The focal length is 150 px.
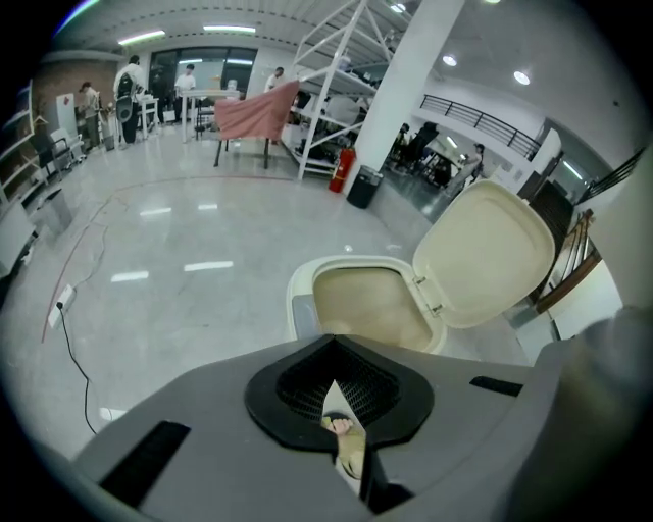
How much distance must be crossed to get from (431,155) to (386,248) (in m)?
3.670

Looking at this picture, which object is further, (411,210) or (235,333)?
(411,210)

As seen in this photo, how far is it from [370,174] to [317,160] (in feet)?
1.855

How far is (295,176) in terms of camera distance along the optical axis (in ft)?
4.407

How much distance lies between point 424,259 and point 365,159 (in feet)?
4.149

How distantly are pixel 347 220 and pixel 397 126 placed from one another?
37.31 inches

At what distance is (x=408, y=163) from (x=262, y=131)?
2699 mm

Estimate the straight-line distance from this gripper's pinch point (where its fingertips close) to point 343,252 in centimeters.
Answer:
76.3

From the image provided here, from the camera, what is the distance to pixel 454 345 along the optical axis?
2.273 ft

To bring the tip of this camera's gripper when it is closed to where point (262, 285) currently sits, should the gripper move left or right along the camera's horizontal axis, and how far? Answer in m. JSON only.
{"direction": "left", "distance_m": 0.276}

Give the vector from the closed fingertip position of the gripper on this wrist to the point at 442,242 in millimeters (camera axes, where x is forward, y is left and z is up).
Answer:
(156, -213, 89)

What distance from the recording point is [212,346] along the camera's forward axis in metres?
0.377

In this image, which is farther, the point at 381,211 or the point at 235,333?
the point at 381,211

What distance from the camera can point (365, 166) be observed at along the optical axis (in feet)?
3.933

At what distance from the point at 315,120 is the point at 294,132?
2.512 feet

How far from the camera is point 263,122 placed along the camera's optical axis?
3.249ft

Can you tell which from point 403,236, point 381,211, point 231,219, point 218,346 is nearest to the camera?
point 218,346

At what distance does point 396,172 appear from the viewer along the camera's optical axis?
1842mm

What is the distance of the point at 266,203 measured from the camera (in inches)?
36.90

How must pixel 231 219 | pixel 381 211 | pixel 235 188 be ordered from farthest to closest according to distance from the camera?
1. pixel 381 211
2. pixel 235 188
3. pixel 231 219

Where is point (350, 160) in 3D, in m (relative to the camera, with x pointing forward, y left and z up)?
(1.181, -0.172, 0.854)

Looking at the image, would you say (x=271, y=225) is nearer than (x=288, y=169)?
Yes

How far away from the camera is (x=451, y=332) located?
2.448 feet

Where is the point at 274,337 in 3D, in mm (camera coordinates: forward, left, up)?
(469, 185, -262)

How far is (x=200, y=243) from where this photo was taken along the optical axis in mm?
590

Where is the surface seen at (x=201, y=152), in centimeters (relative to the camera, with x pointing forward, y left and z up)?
(121.3, 144.2, 121.0)

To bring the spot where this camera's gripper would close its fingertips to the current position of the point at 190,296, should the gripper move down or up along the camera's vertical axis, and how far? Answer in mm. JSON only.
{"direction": "down", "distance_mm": 78}
